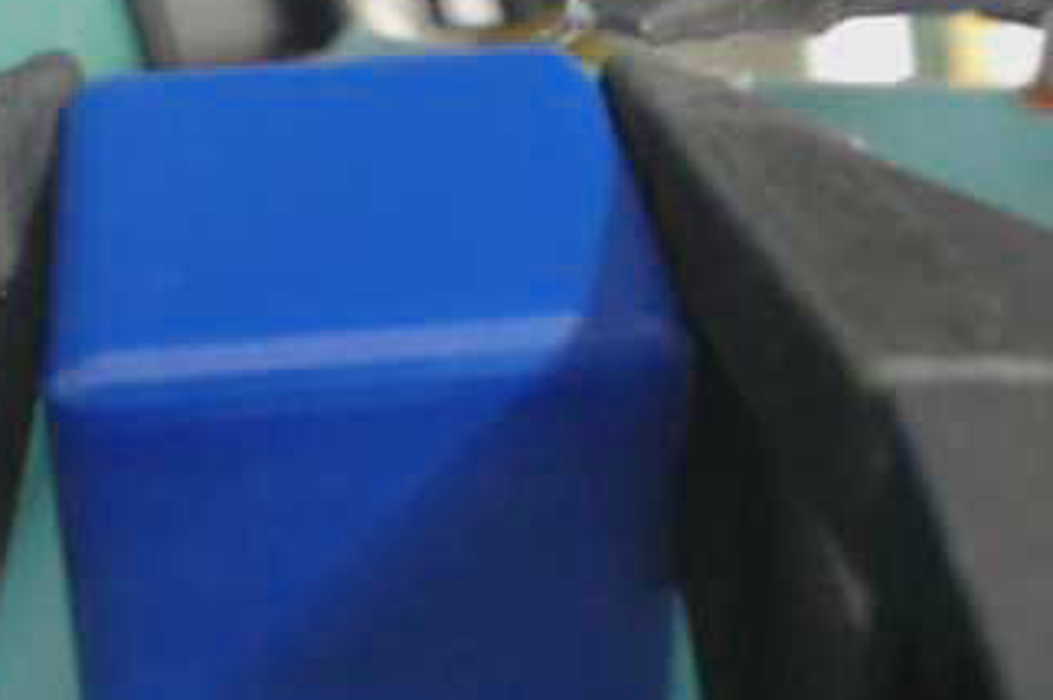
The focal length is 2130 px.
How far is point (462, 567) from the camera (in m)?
0.128
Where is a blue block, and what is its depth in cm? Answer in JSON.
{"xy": [367, 377], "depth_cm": 12.2}
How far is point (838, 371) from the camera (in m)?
0.099
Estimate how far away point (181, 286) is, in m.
0.126
